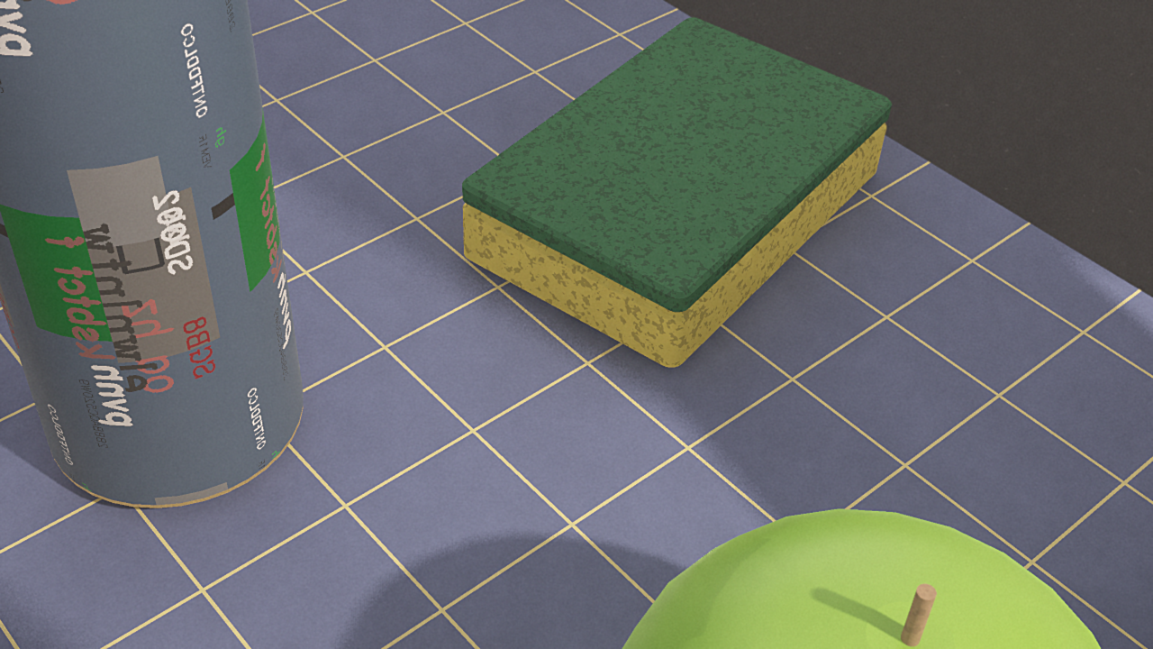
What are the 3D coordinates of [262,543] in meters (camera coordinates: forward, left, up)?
(0.280, 0.063, -0.044)

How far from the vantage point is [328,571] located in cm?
27.5

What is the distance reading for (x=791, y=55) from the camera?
201.4 cm

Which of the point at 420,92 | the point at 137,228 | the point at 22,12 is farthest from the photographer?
the point at 420,92

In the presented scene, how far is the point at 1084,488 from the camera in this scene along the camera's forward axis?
11.73 inches

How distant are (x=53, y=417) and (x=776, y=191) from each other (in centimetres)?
16.6

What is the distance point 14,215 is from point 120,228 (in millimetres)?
17

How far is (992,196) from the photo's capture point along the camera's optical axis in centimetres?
179.2

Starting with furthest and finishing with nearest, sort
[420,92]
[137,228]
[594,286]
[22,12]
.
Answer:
1. [420,92]
2. [594,286]
3. [137,228]
4. [22,12]

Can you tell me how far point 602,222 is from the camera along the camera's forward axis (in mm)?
318

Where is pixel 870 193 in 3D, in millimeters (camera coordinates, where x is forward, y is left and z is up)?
(369, -77, 34)

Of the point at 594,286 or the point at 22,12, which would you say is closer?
the point at 22,12

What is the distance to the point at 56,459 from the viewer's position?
0.285m

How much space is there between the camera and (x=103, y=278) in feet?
0.781

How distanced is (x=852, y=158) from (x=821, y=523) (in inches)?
6.62

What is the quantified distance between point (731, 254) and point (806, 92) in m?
0.068

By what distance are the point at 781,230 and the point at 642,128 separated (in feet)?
0.143

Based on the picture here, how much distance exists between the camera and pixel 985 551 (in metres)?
0.201

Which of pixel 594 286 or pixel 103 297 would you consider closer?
pixel 103 297

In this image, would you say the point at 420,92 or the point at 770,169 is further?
the point at 420,92

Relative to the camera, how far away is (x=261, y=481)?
0.291m

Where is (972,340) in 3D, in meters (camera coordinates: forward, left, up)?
(0.330, -0.093, -0.004)

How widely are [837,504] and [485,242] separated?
0.339ft
